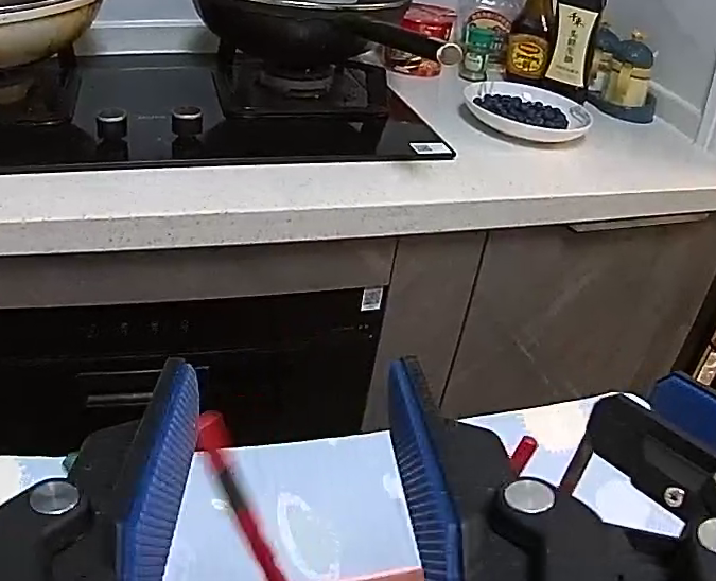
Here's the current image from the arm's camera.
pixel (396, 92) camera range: 39.6 inches.
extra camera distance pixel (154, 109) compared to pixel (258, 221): 6.4 inches.
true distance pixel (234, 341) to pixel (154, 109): 13.2 inches.
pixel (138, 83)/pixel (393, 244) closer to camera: Pixel (393, 244).
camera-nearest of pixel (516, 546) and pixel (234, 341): Pixel (516, 546).
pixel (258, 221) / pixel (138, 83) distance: 15.9 inches.
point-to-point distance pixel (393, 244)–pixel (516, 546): 26.7 inches.
